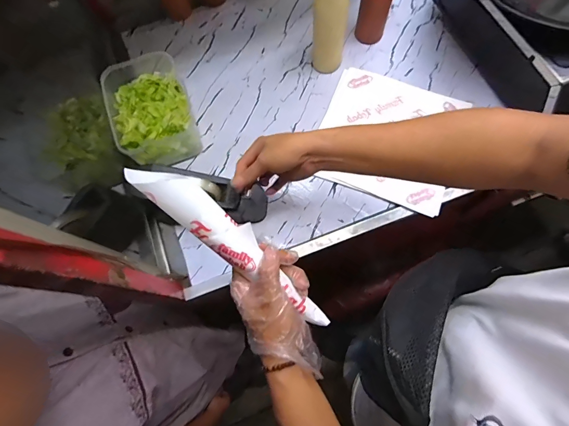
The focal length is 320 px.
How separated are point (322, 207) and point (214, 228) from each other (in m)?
0.28

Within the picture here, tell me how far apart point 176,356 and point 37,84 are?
0.67 meters

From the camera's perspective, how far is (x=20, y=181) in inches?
24.20

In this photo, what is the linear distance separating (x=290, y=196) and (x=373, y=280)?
534mm

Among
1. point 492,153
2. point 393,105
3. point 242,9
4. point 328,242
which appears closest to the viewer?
point 492,153

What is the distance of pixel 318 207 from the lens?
57.2 centimetres

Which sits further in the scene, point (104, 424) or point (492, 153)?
point (104, 424)

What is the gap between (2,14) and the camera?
64.2cm

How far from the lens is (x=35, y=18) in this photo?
67.4 cm

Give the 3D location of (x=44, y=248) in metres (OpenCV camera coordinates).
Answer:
(-0.185, 0.027, 0.246)

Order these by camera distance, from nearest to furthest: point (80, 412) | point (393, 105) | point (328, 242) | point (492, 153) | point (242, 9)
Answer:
1. point (492, 153)
2. point (80, 412)
3. point (328, 242)
4. point (393, 105)
5. point (242, 9)

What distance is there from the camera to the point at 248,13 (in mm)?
719

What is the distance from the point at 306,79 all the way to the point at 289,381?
564 millimetres

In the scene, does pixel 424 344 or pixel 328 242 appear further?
pixel 328 242

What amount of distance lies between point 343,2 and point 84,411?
70.8cm

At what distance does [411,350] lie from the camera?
340 mm

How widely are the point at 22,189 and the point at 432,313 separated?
0.73 meters

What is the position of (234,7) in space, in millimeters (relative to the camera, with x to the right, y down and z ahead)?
(-113, -471, 729)

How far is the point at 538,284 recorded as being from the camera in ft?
0.95

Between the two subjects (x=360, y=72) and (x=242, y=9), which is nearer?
(x=360, y=72)

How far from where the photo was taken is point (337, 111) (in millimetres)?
634

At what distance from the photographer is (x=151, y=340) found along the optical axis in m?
0.55

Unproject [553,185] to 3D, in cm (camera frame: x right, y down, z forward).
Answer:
(28.3, -2.9, 33.7)
